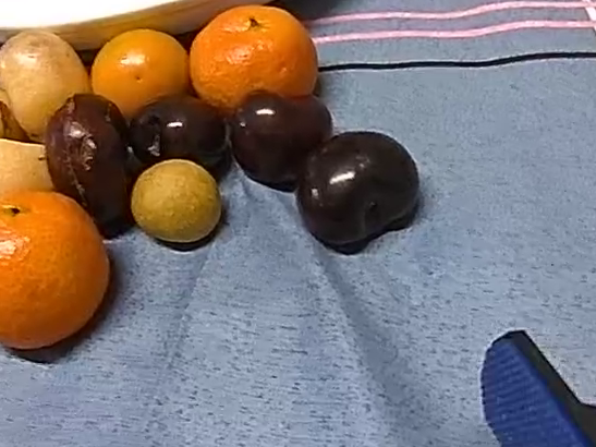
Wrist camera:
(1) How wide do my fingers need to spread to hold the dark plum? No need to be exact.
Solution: 4 cm or so.
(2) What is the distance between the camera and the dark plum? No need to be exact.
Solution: 18 cm.
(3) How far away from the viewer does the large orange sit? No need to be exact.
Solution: Depth: 17 cm.
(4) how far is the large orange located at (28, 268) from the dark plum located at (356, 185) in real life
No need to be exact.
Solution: I get 9 cm.
